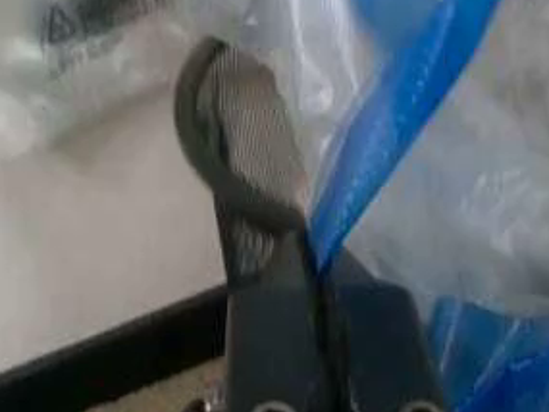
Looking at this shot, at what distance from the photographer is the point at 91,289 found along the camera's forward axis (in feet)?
1.57

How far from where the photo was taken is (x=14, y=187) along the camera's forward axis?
42.7 cm

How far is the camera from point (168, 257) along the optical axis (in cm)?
49.7

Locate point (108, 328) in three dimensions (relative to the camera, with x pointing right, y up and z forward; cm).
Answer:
(-13.4, -7.4, 49.5)

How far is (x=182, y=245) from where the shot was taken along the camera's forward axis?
49.9 centimetres

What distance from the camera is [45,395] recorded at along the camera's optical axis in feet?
1.58

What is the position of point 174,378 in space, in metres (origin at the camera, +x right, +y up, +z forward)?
(-0.086, -0.110, 0.524)

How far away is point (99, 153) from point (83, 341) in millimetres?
121

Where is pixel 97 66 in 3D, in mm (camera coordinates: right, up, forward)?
(-116, 68, 409)

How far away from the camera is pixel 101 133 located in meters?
0.44

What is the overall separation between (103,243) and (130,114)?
0.08 m

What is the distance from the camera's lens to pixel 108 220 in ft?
1.52

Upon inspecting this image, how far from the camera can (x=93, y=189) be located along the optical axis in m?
0.45

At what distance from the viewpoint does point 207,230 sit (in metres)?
0.50
